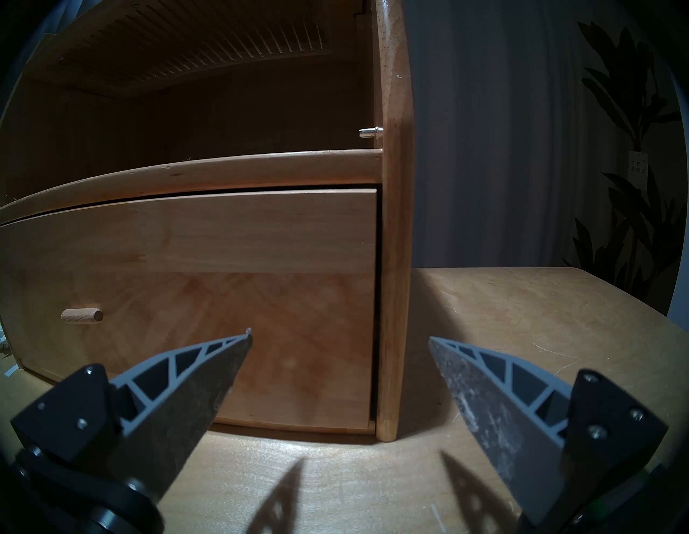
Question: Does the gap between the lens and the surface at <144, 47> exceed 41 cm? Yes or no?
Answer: no

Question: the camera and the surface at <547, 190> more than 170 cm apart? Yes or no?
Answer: no

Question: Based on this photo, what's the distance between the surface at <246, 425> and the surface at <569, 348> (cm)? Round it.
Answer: 31 cm

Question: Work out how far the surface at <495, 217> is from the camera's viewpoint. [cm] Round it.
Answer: 93 cm

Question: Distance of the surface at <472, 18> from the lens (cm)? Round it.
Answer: 76 cm

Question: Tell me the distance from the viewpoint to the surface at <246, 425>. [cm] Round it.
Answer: 17 cm

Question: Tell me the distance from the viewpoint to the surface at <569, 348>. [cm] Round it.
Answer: 23 cm

